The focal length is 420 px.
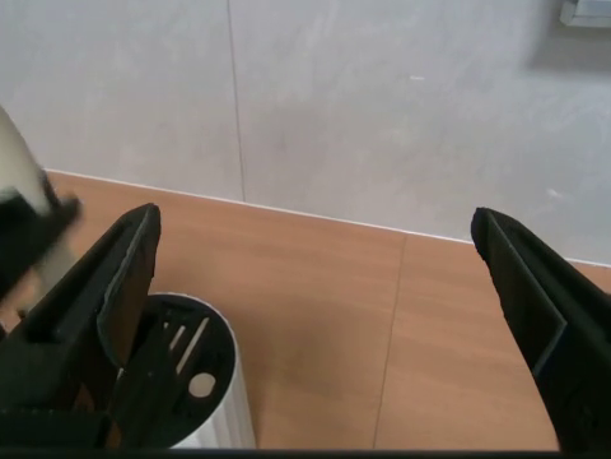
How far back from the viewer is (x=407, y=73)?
0.612 metres

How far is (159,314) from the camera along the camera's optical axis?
14.06 inches

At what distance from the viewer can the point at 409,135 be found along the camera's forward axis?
2.180 ft

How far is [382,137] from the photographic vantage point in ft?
2.222

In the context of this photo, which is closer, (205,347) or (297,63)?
(205,347)

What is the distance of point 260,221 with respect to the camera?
0.815m

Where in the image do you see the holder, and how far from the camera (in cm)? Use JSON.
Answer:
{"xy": [232, 408], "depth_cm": 31.8}

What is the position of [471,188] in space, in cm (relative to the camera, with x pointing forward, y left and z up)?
(69.1, -27.0, 6.8)

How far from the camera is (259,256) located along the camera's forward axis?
0.750 meters

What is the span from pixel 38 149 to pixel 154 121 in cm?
33.0

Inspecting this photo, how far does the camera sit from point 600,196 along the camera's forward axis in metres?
0.649

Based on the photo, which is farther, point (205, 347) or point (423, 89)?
point (423, 89)

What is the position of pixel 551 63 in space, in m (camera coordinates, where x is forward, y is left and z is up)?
(0.560, -0.324, 0.220)

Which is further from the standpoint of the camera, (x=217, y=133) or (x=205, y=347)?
(x=217, y=133)

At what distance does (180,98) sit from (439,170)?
1.522 feet

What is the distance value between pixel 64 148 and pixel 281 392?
0.716 meters

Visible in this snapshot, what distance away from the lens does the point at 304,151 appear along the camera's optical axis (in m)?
0.730

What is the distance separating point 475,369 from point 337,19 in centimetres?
51.8
